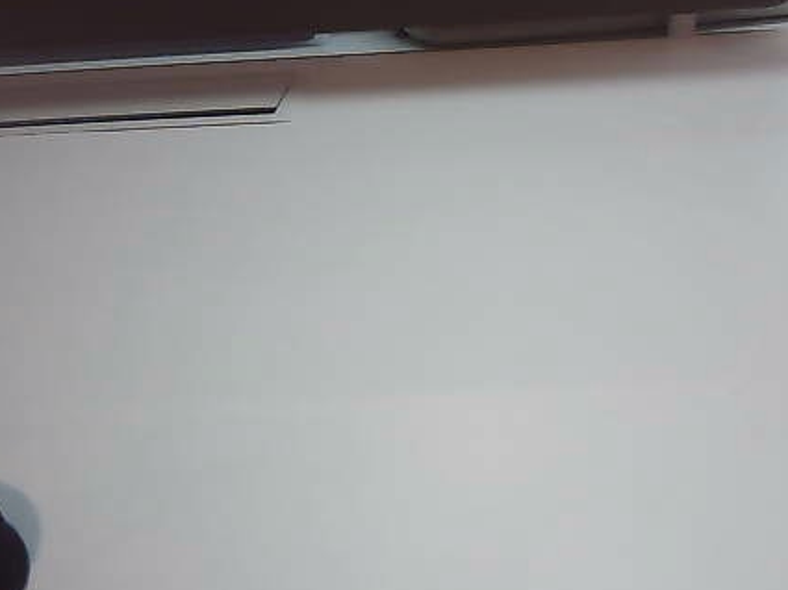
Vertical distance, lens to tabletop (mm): 205
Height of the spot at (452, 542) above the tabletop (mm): 0
